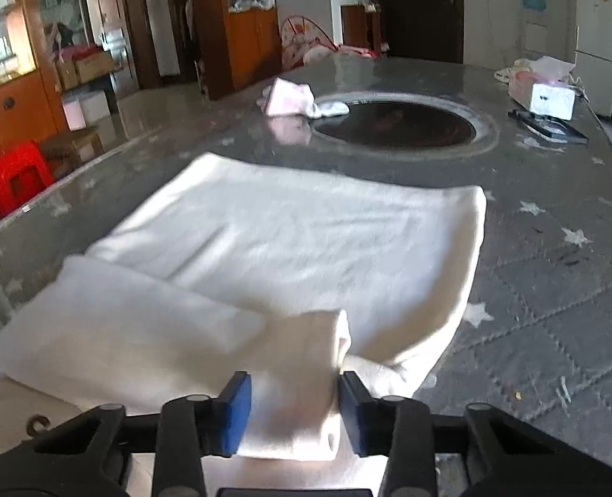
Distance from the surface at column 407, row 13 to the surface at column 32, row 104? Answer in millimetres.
3894 mm
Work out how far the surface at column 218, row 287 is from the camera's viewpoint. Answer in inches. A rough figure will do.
10 in
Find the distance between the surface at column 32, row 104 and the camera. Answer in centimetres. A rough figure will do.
170 cm
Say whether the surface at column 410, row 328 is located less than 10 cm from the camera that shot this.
no
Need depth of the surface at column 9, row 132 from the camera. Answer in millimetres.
1595 mm
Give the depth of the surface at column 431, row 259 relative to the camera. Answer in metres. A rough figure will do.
0.26 m
